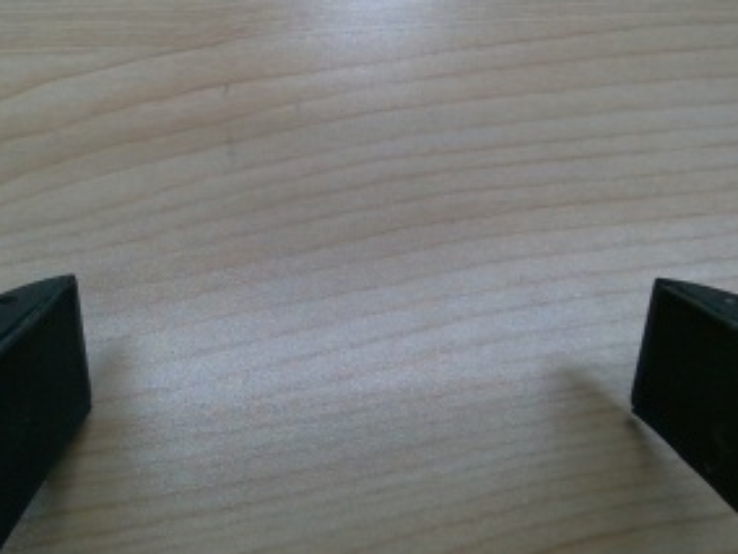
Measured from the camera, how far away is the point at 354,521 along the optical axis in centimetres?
9.1

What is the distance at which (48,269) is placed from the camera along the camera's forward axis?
10.2 centimetres

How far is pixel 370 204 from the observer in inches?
4.62

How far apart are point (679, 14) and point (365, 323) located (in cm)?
12.2

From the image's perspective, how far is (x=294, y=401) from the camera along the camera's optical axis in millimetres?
98

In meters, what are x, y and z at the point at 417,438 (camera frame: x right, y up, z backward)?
(0.008, -0.027, -0.098)

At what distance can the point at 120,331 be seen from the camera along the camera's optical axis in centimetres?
9.9

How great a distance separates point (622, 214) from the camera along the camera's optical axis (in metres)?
0.12

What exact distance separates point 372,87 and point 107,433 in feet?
0.30

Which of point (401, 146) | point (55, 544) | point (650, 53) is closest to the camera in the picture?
point (55, 544)

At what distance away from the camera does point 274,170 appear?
0.388 ft

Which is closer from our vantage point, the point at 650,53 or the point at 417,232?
the point at 417,232

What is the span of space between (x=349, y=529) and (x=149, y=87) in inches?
4.03

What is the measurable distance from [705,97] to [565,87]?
1.31 inches

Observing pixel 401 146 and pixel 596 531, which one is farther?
pixel 401 146

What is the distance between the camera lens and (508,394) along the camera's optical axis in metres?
0.10

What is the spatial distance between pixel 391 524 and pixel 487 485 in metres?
0.02

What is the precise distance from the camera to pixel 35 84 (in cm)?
12.1

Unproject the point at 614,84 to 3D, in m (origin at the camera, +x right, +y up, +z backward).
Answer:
(0.058, 0.046, -0.140)

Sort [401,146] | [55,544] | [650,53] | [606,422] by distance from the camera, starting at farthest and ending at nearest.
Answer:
[650,53], [401,146], [606,422], [55,544]

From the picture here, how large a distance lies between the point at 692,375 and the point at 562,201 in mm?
52

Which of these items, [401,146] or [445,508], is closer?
[445,508]

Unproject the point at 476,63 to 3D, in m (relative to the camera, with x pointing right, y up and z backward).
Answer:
(0.026, 0.052, -0.138)
